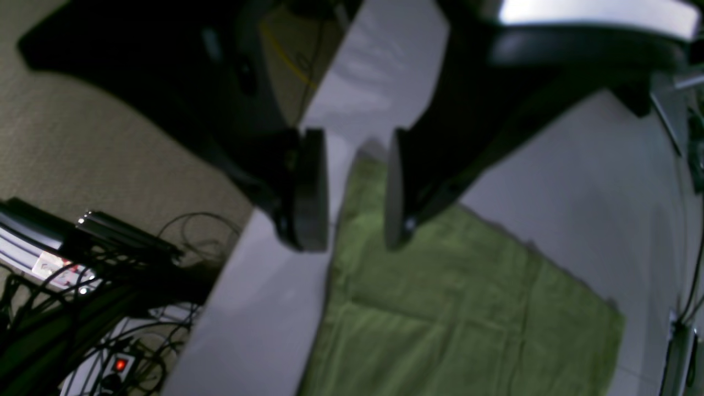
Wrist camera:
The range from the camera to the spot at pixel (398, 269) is 9.5 inches.
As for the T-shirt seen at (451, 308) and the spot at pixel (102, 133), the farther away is the spot at pixel (102, 133).
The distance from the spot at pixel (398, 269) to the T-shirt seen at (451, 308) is 2.5 inches.
